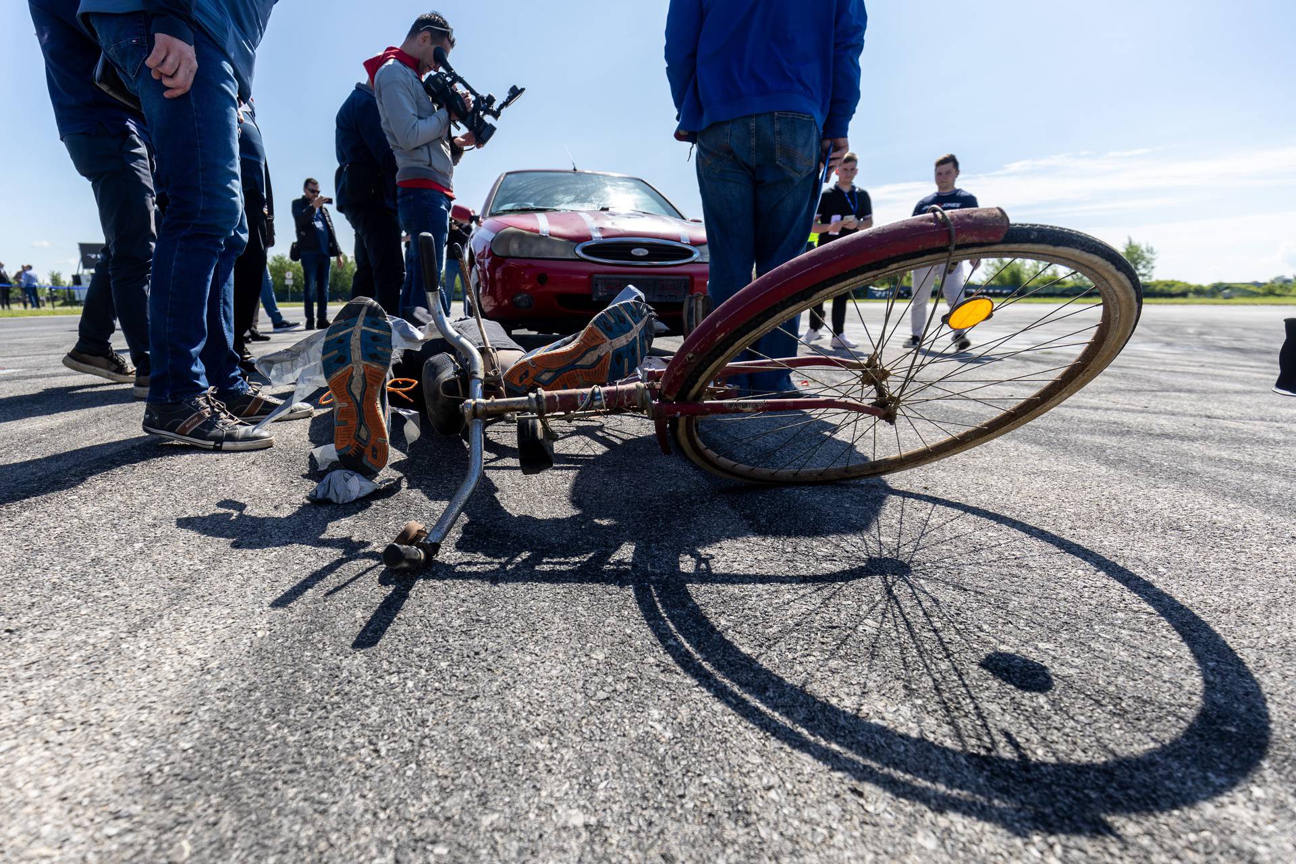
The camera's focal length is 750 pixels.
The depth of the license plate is 4.28 m.
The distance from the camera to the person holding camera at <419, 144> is 3.90 m.
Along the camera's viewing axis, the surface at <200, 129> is 2.60 m out.
